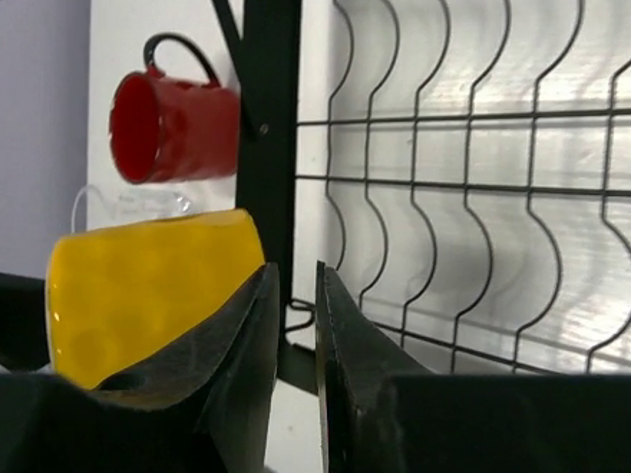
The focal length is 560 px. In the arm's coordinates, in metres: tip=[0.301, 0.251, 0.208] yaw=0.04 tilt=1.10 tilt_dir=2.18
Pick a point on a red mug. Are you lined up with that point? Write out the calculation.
Red mug: pixel (175, 128)
Where the gripper would land if it went straight down: (590, 241)
Gap right in the image: about -0.269 m
Gap up in the image: about 0.072 m
Image right, in the arm's axes = (cos(yaw), sin(yaw)) = (cos(0.04), sin(0.04)) = (0.999, 0.040)
Image up, in the arm's axes = (-sin(yaw), cos(yaw)) = (-0.040, 0.999)
Move = gap right * image right + gap up * image up = -0.269 * (0.999, 0.040) + 0.072 * (-0.040, 0.999) = (-0.272, 0.061) m
New position = tip + move = (0.301, 0.251) + (-0.272, 0.061) = (0.029, 0.312) m
Distance to move = sqrt((-0.272)^2 + 0.061^2) = 0.279 m
Lined up (within 0.02 m)? 0.279 >= 0.02, so no
